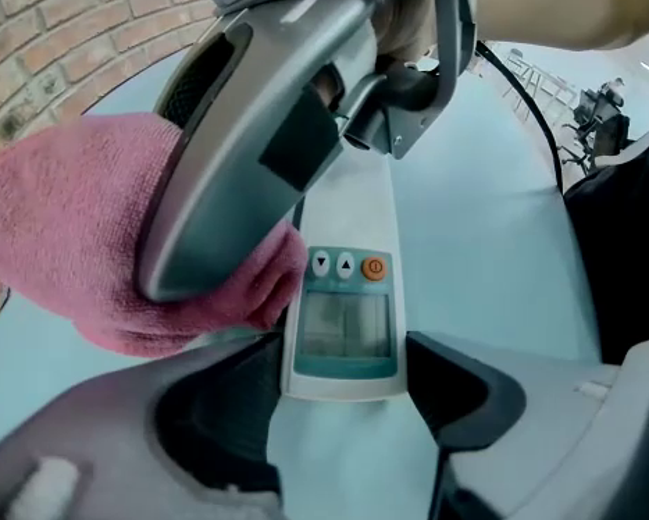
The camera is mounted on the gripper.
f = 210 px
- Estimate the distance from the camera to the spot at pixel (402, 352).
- ~7.1 centimeters.
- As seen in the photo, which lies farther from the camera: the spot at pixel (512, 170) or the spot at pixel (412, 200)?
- The spot at pixel (512, 170).
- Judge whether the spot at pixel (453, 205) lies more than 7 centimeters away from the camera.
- Yep.
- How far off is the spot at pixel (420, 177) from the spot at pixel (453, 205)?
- ~3.6 centimeters.
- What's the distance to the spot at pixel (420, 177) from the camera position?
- ~15.2 centimeters.
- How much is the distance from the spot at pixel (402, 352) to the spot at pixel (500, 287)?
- ~10.4 centimeters.
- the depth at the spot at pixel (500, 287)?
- ~11.7 centimeters.
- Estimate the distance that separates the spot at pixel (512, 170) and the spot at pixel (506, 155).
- ~3.0 centimeters.
